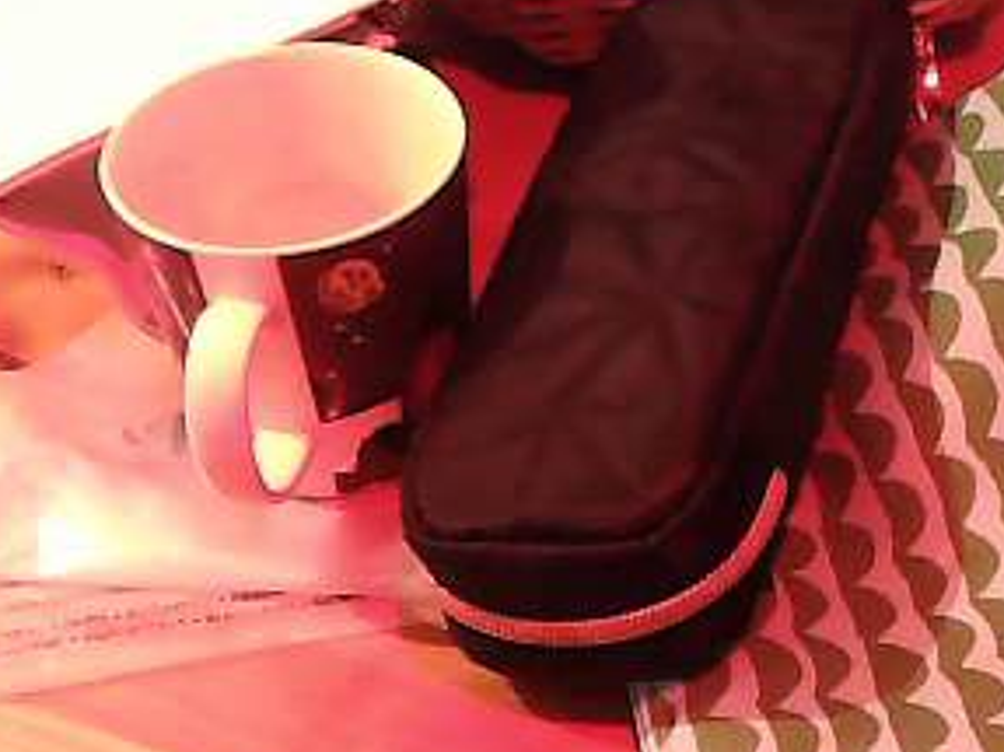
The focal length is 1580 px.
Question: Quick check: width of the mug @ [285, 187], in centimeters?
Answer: 6.9

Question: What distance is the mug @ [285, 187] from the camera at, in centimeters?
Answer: 38.2

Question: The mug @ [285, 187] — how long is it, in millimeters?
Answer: 98

